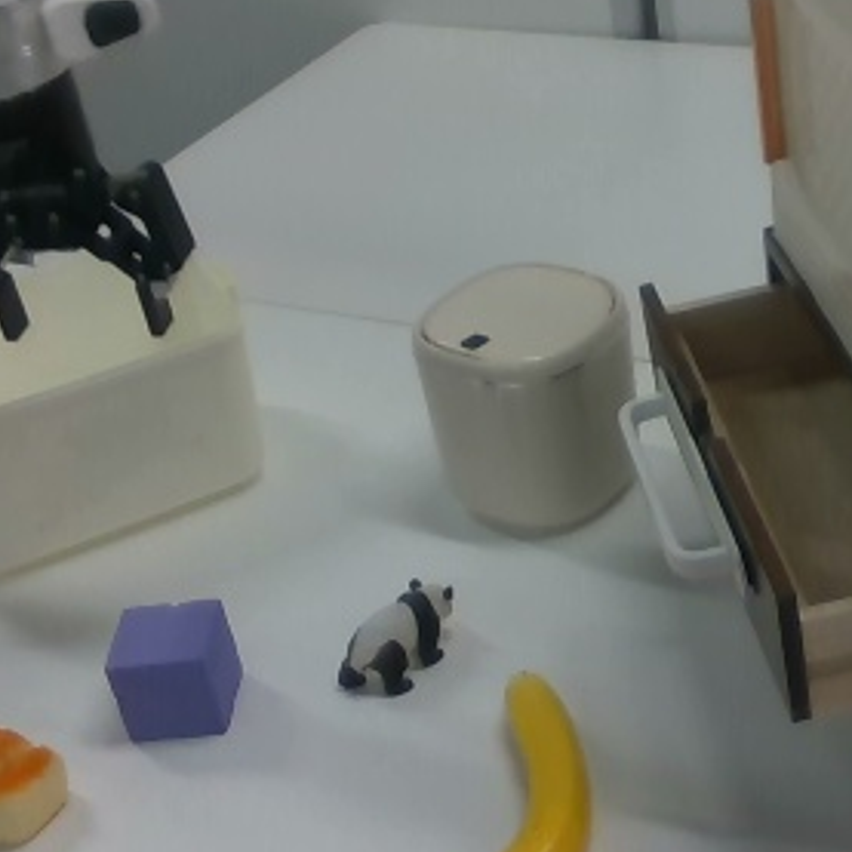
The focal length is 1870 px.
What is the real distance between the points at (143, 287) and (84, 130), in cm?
9.6
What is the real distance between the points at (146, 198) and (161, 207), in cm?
1.8
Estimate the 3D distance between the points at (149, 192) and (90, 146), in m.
0.042
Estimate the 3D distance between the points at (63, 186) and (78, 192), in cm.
0.9
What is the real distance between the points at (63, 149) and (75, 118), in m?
0.019
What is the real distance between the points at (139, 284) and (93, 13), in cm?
15.9
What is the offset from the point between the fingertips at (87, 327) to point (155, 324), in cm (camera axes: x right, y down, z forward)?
4.6, 0.0, -2.3
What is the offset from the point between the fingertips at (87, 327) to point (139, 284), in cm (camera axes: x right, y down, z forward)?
4.0, -2.2, -3.8
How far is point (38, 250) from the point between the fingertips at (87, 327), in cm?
6.0
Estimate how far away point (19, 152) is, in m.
1.004
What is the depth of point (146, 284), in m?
1.080
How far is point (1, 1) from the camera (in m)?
0.955
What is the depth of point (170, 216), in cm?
106.2
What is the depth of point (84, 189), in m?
1.040
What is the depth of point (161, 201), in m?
1.056
